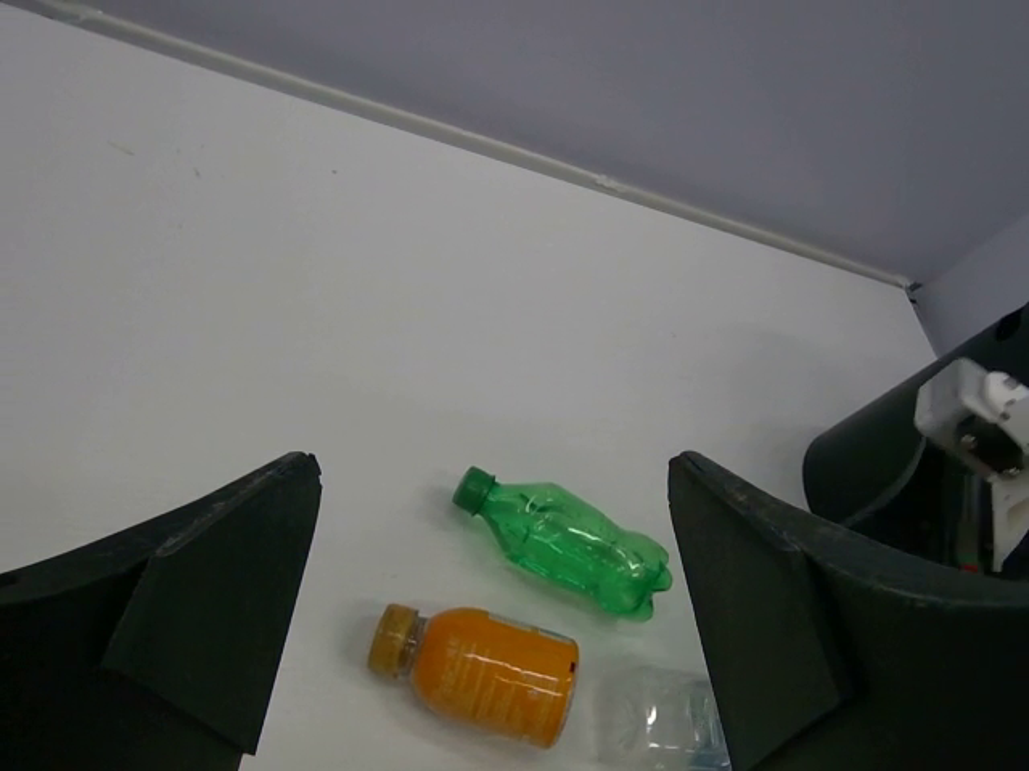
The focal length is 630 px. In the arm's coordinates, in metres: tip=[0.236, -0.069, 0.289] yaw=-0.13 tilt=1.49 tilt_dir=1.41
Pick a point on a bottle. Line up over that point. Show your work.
Bottle: pixel (552, 534)
Where the gripper would land: (324, 673)
Gap right in the picture: about 0.130 m
Gap up in the picture: about 0.091 m
Picture right, in the arm's axes = (cos(yaw), sin(yaw)) = (cos(-0.13), sin(-0.13)) = (0.992, -0.130)
Picture up, in the arm's axes = (-sin(yaw), cos(yaw)) = (0.130, 0.992)
Move = gap right * picture right + gap up * picture up = 0.130 * (0.992, -0.130) + 0.091 * (0.130, 0.992) = (0.141, 0.073) m
Goal = tip + move = (0.236, -0.069) + (0.141, 0.073) = (0.377, 0.004) m
Length of the move = sqrt(0.141^2 + 0.073^2) = 0.159 m
Lined up before the move (within 0.02 m)? 0.159 >= 0.02, so no
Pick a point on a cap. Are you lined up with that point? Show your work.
Cap: pixel (476, 482)
Where the gripper would land: (324, 673)
Gap right in the picture: about 0.077 m
Gap up in the picture: about 0.121 m
Picture right, in the arm's axes = (cos(yaw), sin(yaw)) = (cos(-0.13), sin(-0.13)) = (0.992, -0.130)
Picture up, in the arm's axes = (-sin(yaw), cos(yaw)) = (0.130, 0.992)
Move = gap right * picture right + gap up * picture up = 0.077 * (0.992, -0.130) + 0.121 * (0.130, 0.992) = (0.092, 0.110) m
Goal = tip + move = (0.236, -0.069) + (0.092, 0.110) = (0.328, 0.041) m
Length of the move = sqrt(0.092^2 + 0.110^2) = 0.143 m
Lined up (within 0.02 m)? 0.143 >= 0.02, so no
